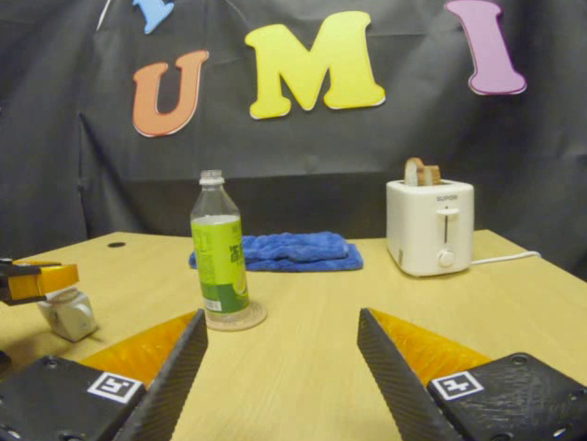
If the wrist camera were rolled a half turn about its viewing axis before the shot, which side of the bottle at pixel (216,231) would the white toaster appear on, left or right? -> Left
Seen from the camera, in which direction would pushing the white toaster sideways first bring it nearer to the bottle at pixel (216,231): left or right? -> Left
